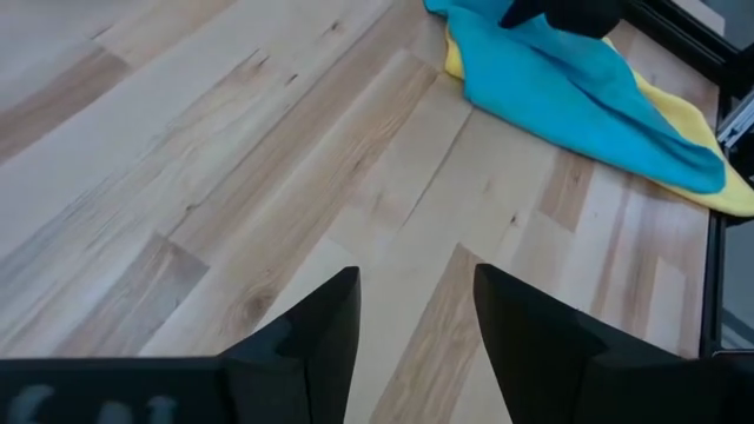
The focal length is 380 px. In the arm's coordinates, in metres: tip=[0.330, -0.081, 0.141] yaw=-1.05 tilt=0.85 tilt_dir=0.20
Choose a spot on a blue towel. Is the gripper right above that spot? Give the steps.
Blue towel: at (548, 77)
Spot straight below the gripper: (316, 344)
Offset right in the picture ≈ 0.206 m
Offset up in the picture ≈ 0.259 m
Picture right, in the arm's axes = (cos(yaw), sin(yaw)) = (cos(-1.05), sin(-1.05)) = (0.498, -0.867)
Picture up, in the arm's axes = (-sin(yaw), cos(yaw)) = (0.867, 0.498)
Move = offset right × picture right + offset up × picture up = 0.206 × (0.498, -0.867) + 0.259 × (0.867, 0.498) = (0.327, -0.050) m
New position = tip + move = (0.330, -0.081) + (0.327, -0.050) = (0.657, -0.131) m
Length of the move = √(0.327² + (-0.050)²) = 0.331 m
Lined up (within 0.02 m)? 0.331 ≥ 0.02, so no
